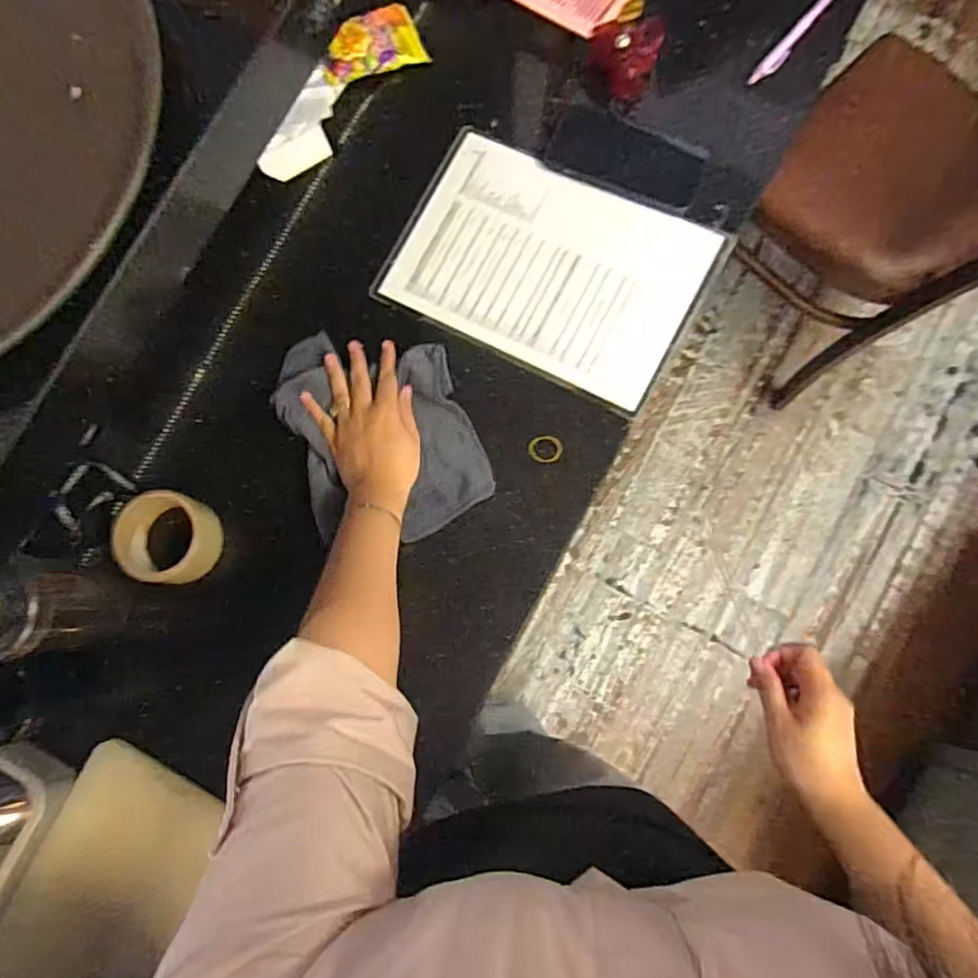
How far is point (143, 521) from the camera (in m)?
0.56
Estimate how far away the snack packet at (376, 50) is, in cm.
64.8
